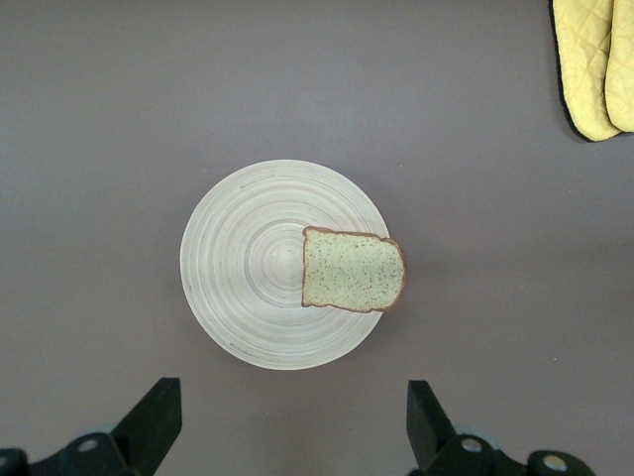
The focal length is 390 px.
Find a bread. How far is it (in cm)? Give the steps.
Location: (353, 270)
Edges: (304, 265), (405, 277)
Span in pixels = √((405 - 304)² + (277 - 265)²) = 102 px
True span ≈ 14.0 cm
Distance from the camera = focal length · true span / span in pixels = 390 · 14.0 / 102 = 53.5 cm
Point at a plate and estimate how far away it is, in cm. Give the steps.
Location: (243, 238)
Edges: (274, 368), (290, 161)
Span in pixels = √((290 - 274)² + (368 - 161)²) = 208 px
True span ≈ 29.8 cm
Distance from the camera = focal length · true span / span in pixels = 390 · 29.8 / 208 = 55.9 cm
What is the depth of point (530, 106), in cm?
53.4
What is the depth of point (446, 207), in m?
0.556
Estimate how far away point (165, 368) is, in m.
0.593
